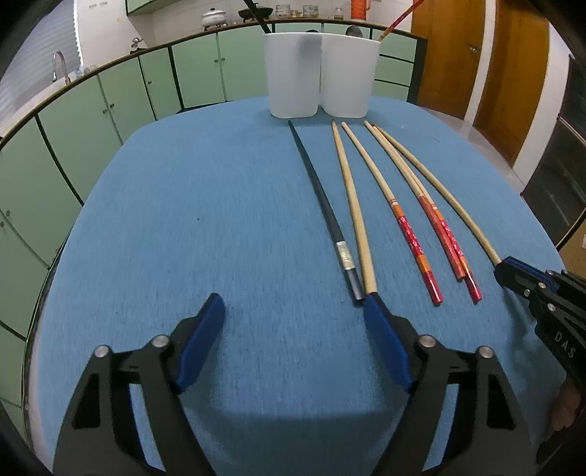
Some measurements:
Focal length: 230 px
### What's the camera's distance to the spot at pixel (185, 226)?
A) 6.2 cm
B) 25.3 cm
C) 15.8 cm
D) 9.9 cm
C

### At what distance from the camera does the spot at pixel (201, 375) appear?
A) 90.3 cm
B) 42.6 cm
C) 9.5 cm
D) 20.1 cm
C

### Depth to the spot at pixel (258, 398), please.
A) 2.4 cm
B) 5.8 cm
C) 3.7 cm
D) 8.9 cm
D

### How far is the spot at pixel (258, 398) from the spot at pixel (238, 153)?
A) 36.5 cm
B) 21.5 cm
B

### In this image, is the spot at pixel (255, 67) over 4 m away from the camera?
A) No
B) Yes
A

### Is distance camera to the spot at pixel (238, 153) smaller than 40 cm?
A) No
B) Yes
B

